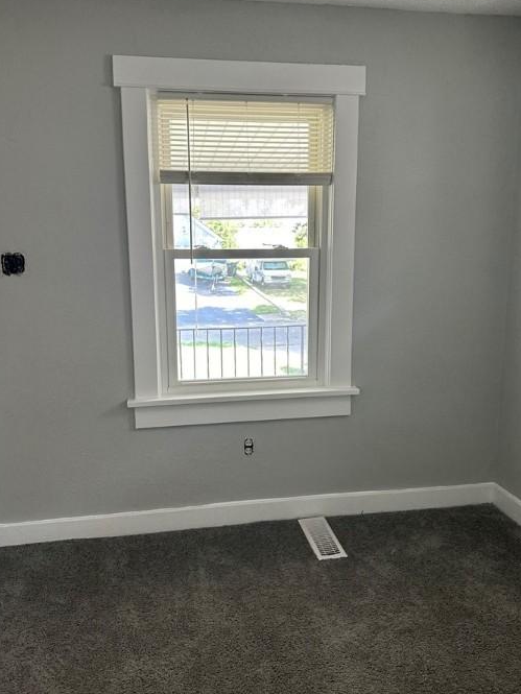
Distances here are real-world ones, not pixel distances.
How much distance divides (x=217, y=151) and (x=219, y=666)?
206 centimetres

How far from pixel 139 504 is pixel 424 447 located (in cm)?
150

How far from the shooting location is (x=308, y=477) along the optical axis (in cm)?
279

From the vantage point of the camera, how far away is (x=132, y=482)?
8.64 ft

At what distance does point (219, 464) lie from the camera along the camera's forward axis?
8.86ft

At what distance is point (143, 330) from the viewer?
2.49 metres

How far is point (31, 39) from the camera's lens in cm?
219

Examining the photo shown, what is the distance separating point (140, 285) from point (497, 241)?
1790 millimetres

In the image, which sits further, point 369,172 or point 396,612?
point 369,172

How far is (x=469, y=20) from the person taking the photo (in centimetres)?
248

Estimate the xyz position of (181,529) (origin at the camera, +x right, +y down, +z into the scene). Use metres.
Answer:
(-0.40, 0.91, 2.69)

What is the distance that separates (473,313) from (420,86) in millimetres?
1143

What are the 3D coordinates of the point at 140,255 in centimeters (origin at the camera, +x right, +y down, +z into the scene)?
(-54, -42, 241)

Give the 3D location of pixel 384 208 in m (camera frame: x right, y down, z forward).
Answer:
(0.60, -0.67, 2.58)

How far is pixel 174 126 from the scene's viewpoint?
2385 millimetres

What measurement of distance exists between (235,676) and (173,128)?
218cm

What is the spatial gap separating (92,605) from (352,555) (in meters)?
1.14

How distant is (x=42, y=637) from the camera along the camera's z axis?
1.98 m

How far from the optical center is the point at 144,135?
2.31 m

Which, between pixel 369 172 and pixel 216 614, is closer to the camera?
pixel 216 614
